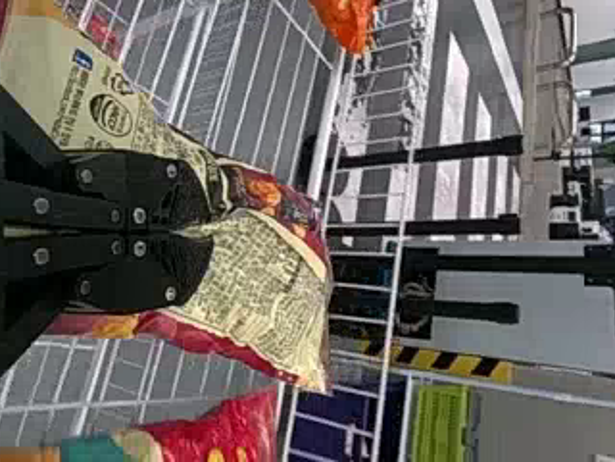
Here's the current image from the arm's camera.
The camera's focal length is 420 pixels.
- depth from camera for pixel <473, 424>
Roughly is fine. Don't use digits.
- One hundred fifty-six centimetres
- In terms of depth, which comes first from the camera: pixel <467, 409> or pixel <204, 418>?
- Pixel <204, 418>
- If you measured straight from pixel <552, 362> to pixel <469, 389> with a ruler, what would you get? Roughly is fine. Don't use digits.
- Forty-one centimetres
- Pixel <569, 345>: less than 73 centimetres from camera?
- No
- Is the gap between the camera and pixel <469, 389> smaller than 64 centimetres?
- No
- depth of pixel <552, 362>
Roughly is fine. Don't use digits.
- One hundred sixty-five centimetres
- So how far away from us is pixel <581, 374> in this picture? Roughly is fine. Don't use digits.
- One hundred fifty-nine centimetres
